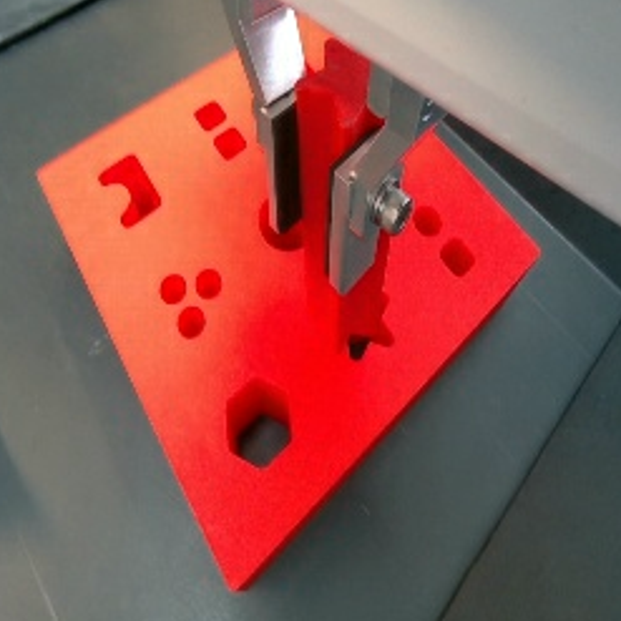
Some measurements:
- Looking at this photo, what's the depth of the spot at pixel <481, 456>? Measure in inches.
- Seen from the camera, the spot at pixel <481, 456> lies at a depth of 10 inches.
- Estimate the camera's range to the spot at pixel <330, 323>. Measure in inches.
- From the viewpoint of this photo, the spot at pixel <330, 323> is 7 inches away.
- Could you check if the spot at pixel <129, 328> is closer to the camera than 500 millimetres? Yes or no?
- yes
